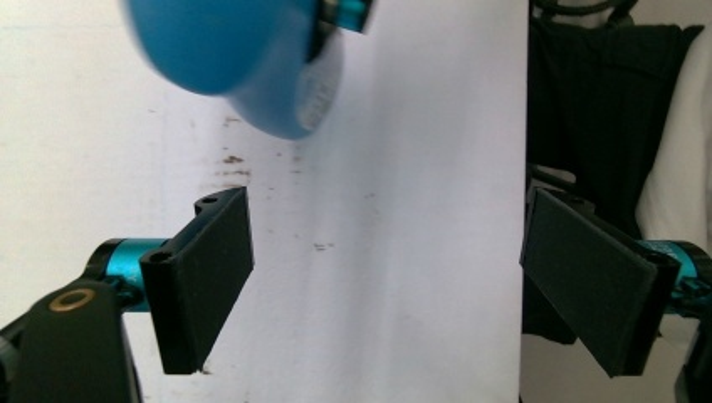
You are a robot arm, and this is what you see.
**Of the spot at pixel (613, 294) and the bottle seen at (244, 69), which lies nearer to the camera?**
The spot at pixel (613, 294).

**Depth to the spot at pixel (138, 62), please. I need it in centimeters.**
31.5 centimeters.

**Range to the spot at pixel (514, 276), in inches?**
11.4 inches.

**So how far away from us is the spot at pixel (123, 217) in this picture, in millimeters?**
315 millimeters.

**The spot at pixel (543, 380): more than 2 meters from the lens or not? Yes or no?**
No.

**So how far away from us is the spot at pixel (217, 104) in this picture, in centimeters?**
30.9 centimeters.

